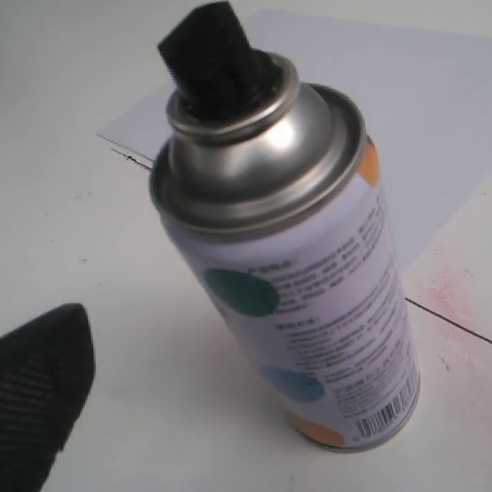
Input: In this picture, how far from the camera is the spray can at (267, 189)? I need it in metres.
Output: About 0.114 m from the camera.
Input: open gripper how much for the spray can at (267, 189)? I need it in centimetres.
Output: Somewhere near 5.5 cm.
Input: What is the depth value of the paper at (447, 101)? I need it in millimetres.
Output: Approximately 341 mm.
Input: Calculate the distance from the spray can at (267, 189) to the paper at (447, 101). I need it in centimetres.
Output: It's about 26.3 cm.
